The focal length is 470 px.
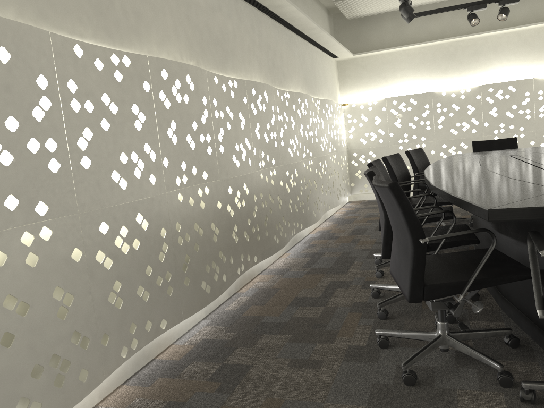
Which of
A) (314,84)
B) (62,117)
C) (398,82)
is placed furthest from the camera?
(398,82)

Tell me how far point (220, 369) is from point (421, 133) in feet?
16.9

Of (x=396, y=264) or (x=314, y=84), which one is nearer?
(x=396, y=264)

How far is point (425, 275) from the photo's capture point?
70.7 inches

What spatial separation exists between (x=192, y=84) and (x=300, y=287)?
143cm

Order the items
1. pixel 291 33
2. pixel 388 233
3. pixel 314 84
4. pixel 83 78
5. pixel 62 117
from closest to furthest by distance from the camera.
pixel 62 117, pixel 83 78, pixel 388 233, pixel 291 33, pixel 314 84

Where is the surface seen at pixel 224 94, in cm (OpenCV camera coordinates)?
(-30, -70, 302)

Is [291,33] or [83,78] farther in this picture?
[291,33]

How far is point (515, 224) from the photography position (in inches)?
81.6

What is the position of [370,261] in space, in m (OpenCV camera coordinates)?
(0.73, 0.43, 3.50)

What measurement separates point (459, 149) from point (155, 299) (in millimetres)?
5175

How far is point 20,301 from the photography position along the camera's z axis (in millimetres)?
1553

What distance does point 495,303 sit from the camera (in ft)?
7.97

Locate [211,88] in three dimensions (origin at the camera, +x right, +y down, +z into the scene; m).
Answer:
(-0.36, -0.69, 2.83)

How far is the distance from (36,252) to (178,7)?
167 centimetres

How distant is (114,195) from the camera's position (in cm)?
191

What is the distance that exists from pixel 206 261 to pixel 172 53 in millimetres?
1144

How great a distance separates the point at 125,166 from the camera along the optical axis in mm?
1990

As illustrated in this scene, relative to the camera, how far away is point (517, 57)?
235 inches

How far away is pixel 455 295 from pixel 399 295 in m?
0.76

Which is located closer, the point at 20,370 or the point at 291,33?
the point at 20,370

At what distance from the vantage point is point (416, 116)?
250 inches

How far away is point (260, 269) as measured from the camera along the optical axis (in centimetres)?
354
